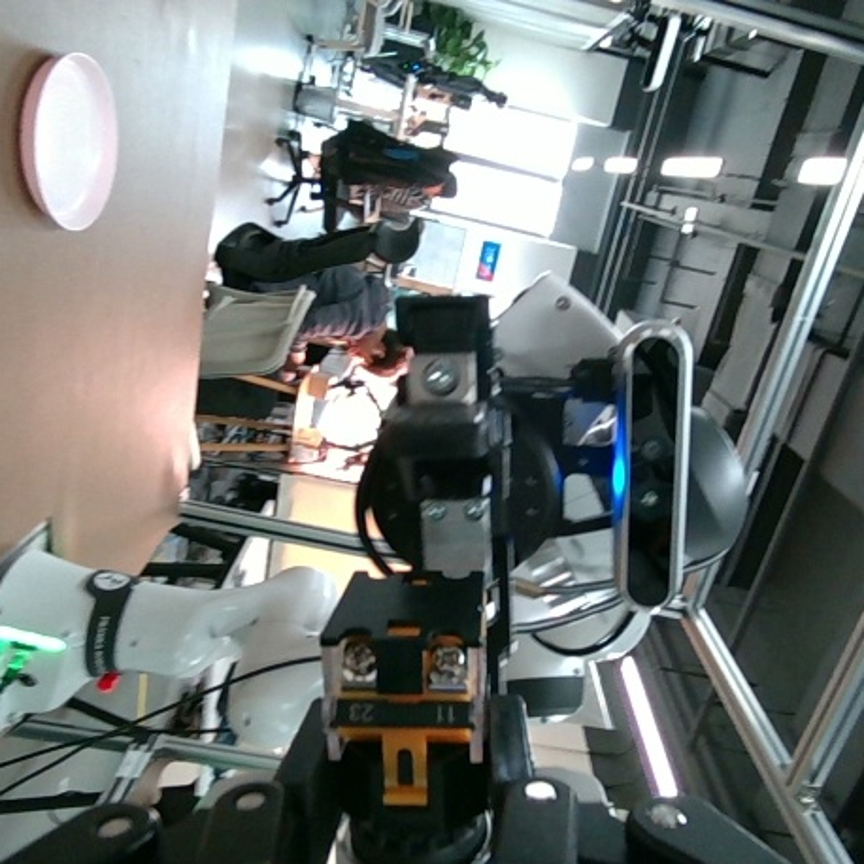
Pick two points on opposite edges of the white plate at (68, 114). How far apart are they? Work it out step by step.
Actual span ≈ 16.9 cm
Opposite edges: (68, 55), (68, 229)
Span in the image = 229 - 55 = 174 px
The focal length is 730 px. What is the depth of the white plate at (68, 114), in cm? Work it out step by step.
Depth = focal length * actual span / span in the image = 730 * 16.9 / 174 = 70.9 cm
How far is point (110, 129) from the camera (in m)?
0.83
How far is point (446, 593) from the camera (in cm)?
14.8
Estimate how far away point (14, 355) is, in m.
0.74
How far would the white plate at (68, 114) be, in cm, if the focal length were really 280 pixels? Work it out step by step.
Depth = focal length * actual span / span in the image = 280 * 16.9 / 174 = 27.2 cm
